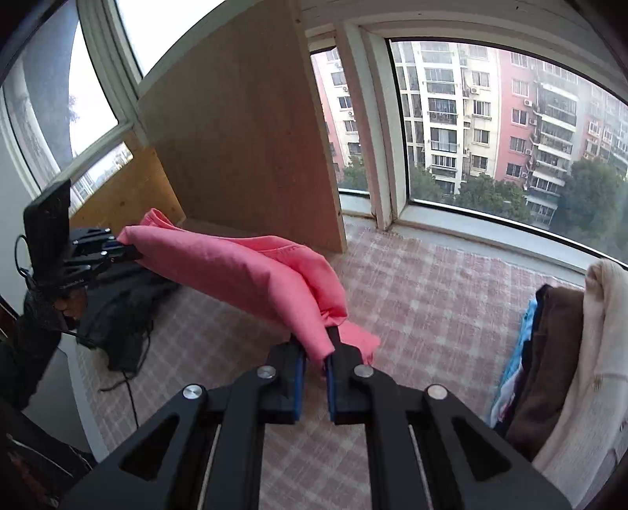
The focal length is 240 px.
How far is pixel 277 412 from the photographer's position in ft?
0.239

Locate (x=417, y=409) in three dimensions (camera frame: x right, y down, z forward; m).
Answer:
(0.036, 0.051, 0.068)

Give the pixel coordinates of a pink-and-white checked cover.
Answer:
(412, 290)

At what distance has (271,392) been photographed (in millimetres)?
81

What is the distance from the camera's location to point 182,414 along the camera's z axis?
60mm

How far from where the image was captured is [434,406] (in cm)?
6.4

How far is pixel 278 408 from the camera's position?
0.242ft

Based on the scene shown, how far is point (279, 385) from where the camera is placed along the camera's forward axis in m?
0.085

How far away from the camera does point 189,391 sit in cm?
7.2

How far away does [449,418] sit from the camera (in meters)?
0.057

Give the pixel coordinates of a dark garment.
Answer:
(118, 314)

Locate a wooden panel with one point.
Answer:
(243, 148)

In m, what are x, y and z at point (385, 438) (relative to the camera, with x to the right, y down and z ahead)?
(0.020, 0.048, 0.052)
